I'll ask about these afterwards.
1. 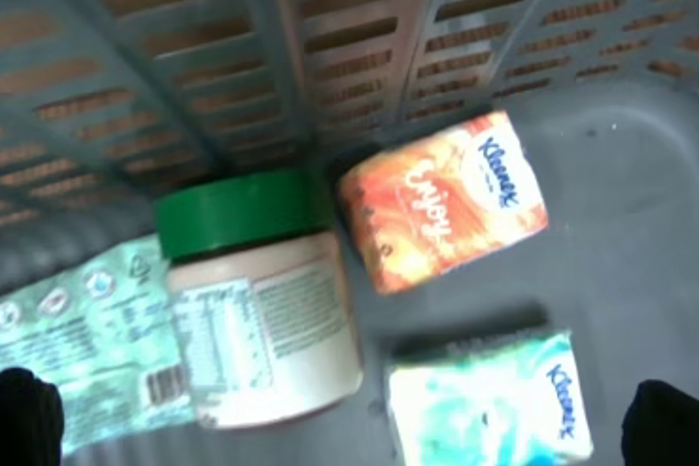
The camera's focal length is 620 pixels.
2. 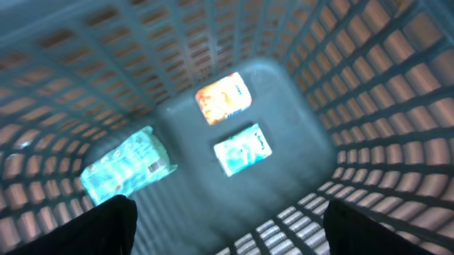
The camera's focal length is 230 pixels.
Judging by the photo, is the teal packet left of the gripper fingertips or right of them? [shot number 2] Left.
